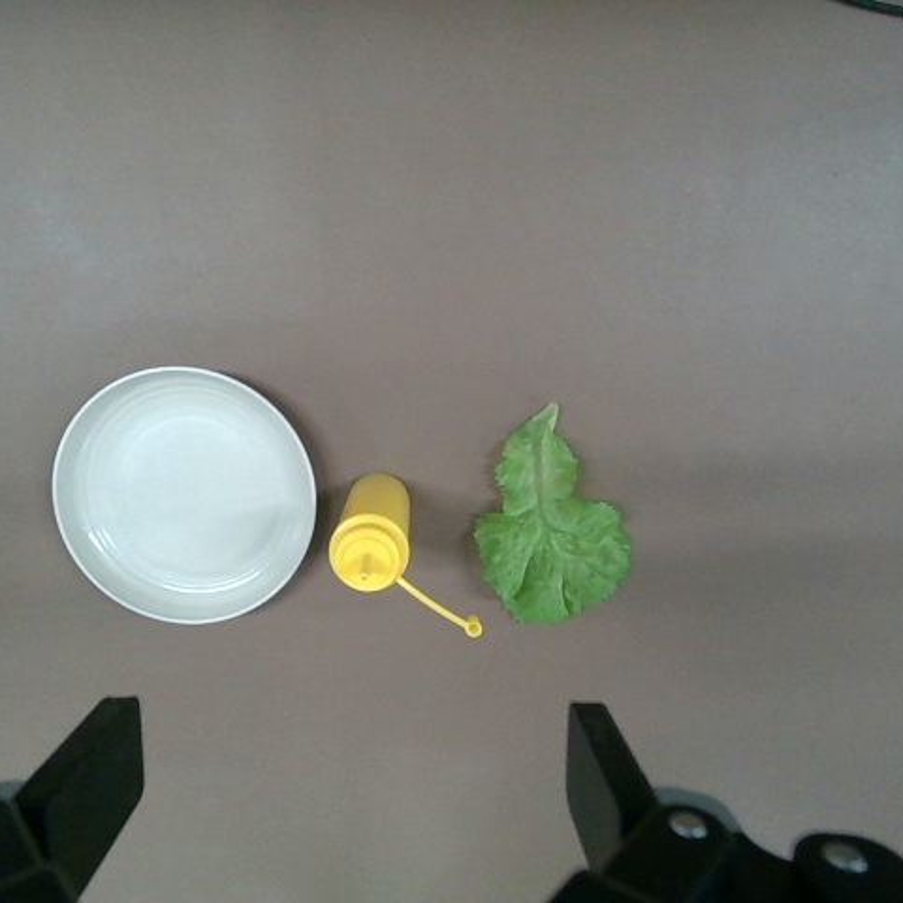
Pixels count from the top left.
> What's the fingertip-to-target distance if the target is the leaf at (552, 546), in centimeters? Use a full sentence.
From the end effector fingertips to the leaf at (552, 546) it is 41.9 cm.
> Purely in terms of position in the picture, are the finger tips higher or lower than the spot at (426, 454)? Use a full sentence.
In the picture, the finger tips appear lower than the spot at (426, 454).
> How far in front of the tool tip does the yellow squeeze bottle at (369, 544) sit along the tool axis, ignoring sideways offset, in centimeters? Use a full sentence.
Depth-wise, along the approach, the yellow squeeze bottle at (369, 544) lies in front of the fingers by 25.7 cm.
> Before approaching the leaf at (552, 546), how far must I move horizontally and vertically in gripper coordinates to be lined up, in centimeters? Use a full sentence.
The alignment correction needed for the leaf at (552, 546) in the end effector's frame is 12.5 cm to the right and 5.8 cm down.
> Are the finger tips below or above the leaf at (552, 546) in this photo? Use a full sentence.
In the photo, the finger tips are below the leaf at (552, 546).
